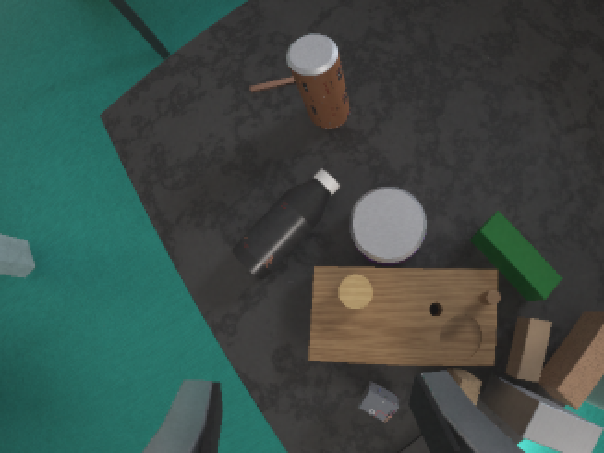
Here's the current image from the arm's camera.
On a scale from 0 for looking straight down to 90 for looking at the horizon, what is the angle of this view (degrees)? Roughly 16 deg
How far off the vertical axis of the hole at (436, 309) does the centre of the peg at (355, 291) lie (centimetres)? Roughly 8.7 centimetres
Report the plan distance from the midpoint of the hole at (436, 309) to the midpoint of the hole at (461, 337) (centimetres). Roughly 4.1 centimetres
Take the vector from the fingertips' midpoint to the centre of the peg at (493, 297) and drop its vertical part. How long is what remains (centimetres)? Roughly 13.5 centimetres
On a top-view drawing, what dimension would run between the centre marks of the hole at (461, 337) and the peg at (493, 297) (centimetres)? Roughly 4.9 centimetres
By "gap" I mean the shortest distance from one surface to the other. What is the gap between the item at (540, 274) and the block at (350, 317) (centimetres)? Roughly 1.0 centimetres
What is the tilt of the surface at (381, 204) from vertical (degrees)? Roughly 90 deg
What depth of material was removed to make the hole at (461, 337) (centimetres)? Roughly 0.4 centimetres
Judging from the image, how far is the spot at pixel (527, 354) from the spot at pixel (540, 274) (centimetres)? Roughly 8.4 centimetres
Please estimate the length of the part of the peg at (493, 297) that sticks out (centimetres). Roughly 3.2 centimetres
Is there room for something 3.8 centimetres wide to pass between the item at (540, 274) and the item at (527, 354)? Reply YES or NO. NO
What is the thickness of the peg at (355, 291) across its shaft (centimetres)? Roughly 3.4 centimetres
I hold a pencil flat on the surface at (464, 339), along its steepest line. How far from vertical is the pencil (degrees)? Roughly 90 deg
